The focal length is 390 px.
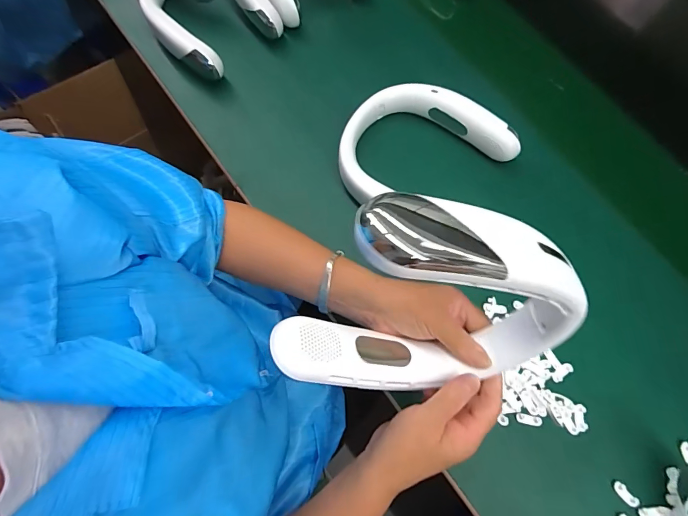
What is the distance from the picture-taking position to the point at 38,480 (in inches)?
7.16

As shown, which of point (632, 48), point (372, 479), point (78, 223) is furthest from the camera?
point (632, 48)

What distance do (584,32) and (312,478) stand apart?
1578mm

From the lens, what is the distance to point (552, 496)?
16.68 inches

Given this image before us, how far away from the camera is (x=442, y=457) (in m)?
0.314

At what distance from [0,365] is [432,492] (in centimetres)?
110.4

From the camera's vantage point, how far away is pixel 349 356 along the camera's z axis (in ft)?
1.044

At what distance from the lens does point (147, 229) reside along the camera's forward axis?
1.024ft

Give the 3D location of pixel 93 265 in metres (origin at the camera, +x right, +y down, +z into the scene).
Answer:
(-0.151, 0.004, 0.236)

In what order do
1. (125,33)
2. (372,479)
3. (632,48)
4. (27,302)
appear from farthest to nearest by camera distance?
(632,48), (125,33), (372,479), (27,302)

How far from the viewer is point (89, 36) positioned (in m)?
1.000

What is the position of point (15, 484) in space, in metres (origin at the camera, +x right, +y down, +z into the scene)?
(-0.145, 0.100, 0.173)

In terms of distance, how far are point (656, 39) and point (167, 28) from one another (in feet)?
4.836

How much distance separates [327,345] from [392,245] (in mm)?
136

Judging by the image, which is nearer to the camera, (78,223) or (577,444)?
(78,223)

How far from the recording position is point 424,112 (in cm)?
53.9

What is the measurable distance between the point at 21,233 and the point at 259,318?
332mm

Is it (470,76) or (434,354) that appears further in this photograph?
(470,76)

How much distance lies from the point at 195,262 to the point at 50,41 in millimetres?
991

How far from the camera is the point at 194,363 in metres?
0.300

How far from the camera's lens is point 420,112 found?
54.0 cm

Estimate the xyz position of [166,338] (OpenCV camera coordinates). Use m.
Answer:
(-0.128, 0.058, 0.284)

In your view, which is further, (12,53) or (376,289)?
(12,53)
